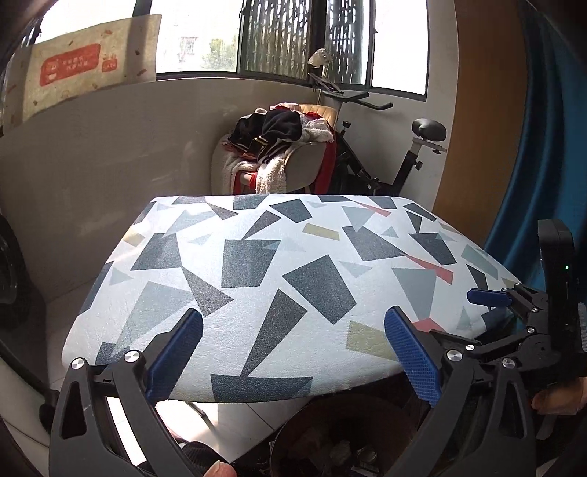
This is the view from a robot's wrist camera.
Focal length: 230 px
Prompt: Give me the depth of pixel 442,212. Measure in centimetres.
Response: 77.5 centimetres

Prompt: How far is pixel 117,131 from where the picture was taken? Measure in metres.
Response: 0.766 metres

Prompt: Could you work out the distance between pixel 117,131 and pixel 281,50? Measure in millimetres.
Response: 1376 millimetres

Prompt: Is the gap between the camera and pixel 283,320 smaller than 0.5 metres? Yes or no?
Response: Yes

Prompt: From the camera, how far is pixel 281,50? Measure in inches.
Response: 51.7 inches

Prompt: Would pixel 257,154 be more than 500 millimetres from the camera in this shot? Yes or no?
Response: Yes

